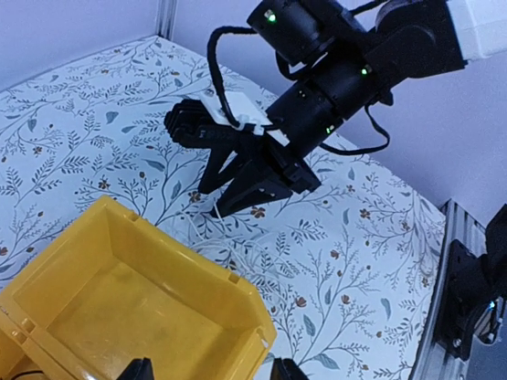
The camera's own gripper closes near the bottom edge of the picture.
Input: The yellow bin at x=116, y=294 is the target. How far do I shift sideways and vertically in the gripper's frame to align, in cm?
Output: left: 8.7 cm / down: 9.3 cm
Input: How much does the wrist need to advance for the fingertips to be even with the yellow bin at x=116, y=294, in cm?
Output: about 14.8 cm
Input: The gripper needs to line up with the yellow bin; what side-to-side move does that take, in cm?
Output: left: 8.7 cm
